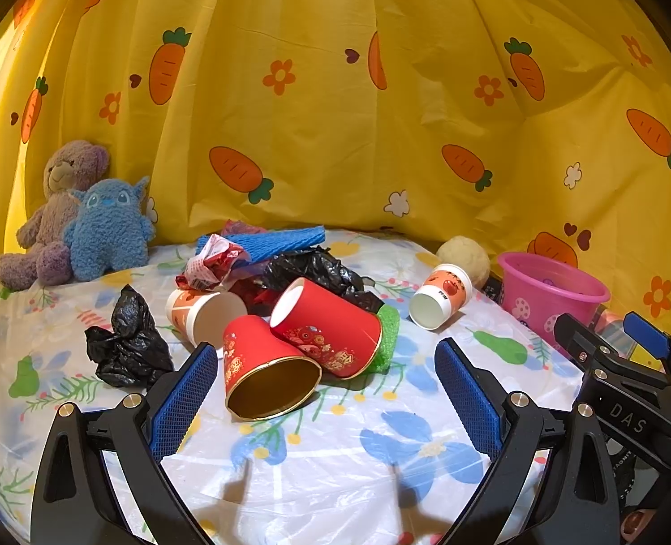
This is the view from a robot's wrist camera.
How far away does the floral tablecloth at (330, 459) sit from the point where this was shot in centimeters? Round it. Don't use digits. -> Seventeen centimetres
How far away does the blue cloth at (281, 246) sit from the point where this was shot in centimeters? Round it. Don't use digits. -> Thirty centimetres
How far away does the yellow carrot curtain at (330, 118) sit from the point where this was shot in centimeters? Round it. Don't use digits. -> Forty-six centimetres
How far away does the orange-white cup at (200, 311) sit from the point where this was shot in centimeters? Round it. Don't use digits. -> Twenty-three centimetres
